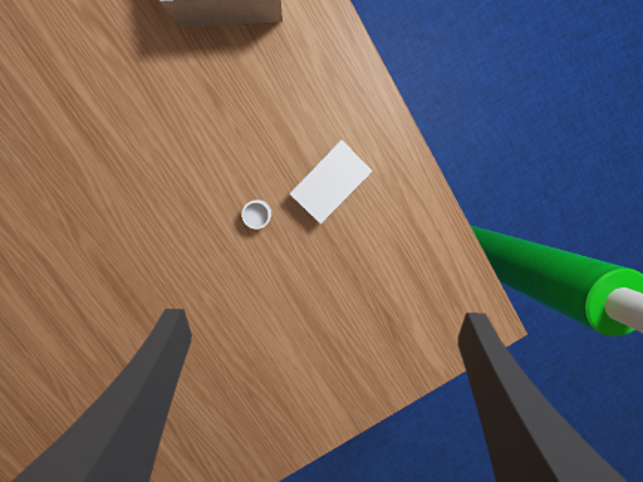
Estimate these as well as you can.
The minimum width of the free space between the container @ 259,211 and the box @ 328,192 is 0.028 m.
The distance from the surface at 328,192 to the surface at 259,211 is 0.084 m.
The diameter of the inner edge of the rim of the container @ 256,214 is 0.027 m.
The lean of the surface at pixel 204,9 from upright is 0 deg.
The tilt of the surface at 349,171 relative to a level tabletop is 0 deg.
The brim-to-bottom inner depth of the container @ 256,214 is 0.014 m.
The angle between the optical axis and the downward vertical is 10 deg.
